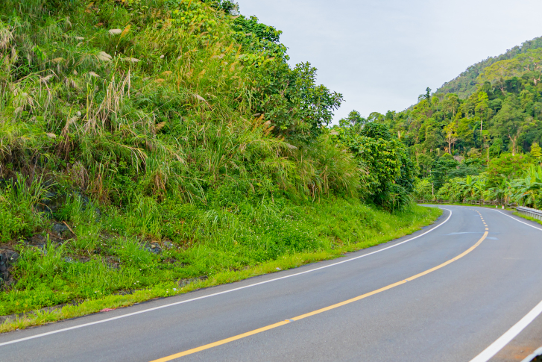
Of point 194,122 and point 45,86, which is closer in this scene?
point 45,86

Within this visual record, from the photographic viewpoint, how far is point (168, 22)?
65.4 ft

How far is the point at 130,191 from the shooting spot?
12.9 metres

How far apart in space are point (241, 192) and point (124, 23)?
834 centimetres

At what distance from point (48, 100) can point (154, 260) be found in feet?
16.9

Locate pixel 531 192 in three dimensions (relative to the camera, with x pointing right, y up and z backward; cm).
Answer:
(2273, -104, -4203)

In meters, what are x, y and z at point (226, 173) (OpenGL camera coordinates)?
(-1.39, 0.23, -15.69)

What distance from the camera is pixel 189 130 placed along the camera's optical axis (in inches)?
619

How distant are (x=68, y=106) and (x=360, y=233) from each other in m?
11.6

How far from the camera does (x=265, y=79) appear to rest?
19111mm

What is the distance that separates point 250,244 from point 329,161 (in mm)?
8750

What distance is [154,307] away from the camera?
8484mm

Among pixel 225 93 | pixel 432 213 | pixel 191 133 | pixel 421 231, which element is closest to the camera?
pixel 191 133

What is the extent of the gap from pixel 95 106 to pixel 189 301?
726 centimetres

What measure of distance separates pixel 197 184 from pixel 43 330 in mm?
7617

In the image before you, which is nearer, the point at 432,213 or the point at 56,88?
the point at 56,88

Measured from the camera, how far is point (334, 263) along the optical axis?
43.0ft

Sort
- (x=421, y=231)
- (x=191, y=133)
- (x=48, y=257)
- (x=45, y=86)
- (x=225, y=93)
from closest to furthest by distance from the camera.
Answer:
1. (x=48, y=257)
2. (x=45, y=86)
3. (x=191, y=133)
4. (x=225, y=93)
5. (x=421, y=231)

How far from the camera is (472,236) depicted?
19.6 meters

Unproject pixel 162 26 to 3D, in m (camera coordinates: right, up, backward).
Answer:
(-4.27, 6.08, -19.99)

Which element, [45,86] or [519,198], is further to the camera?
[519,198]

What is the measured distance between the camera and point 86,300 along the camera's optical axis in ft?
30.1

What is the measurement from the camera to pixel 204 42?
20.7 m
